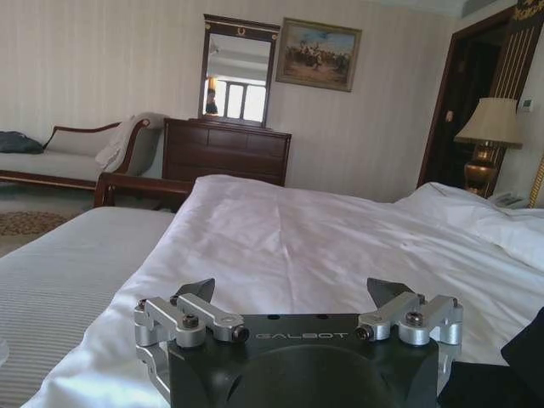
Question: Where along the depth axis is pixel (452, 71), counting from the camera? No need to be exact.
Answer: 3.41 metres

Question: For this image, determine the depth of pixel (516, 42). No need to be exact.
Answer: 2.54 metres

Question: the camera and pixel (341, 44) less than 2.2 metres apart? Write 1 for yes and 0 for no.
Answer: 0

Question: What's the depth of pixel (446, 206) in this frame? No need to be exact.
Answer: 1.42 metres

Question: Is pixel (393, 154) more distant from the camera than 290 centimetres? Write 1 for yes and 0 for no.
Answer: 1

